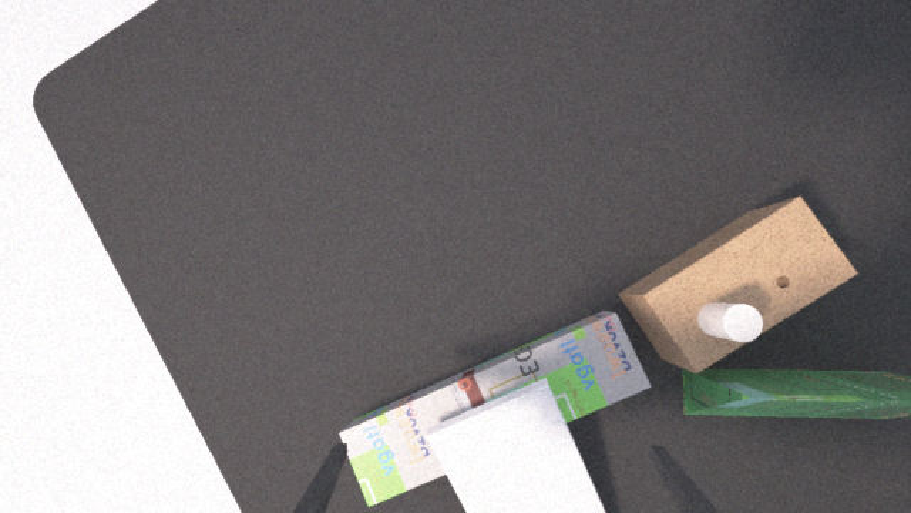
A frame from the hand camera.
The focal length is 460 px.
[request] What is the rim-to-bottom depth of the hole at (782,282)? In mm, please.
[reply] 5 mm.
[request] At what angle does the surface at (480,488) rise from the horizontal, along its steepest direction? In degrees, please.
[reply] 19 degrees.
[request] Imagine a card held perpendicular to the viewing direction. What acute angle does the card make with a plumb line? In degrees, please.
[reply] 84 degrees.
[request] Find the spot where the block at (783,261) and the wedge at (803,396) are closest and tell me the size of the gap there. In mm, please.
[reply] 8 mm.
